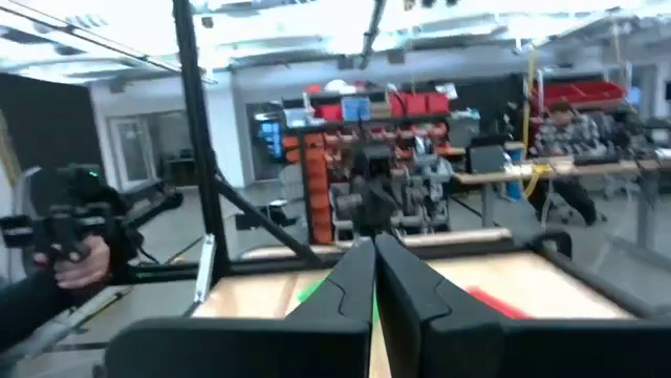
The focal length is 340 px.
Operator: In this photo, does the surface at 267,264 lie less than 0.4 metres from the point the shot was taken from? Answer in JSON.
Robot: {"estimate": false}
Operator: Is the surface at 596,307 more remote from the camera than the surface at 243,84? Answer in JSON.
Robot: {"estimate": false}
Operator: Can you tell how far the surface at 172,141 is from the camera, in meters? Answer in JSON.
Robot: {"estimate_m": 4.59}
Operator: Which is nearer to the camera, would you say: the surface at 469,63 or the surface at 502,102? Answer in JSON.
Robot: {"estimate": "surface at 502,102"}
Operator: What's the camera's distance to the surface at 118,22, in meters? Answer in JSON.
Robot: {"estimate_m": 3.42}
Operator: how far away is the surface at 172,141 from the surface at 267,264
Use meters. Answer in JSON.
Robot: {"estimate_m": 4.41}
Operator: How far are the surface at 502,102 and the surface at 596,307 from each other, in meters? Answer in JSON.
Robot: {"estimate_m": 3.53}
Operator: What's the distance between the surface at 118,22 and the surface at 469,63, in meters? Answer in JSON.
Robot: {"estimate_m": 4.10}
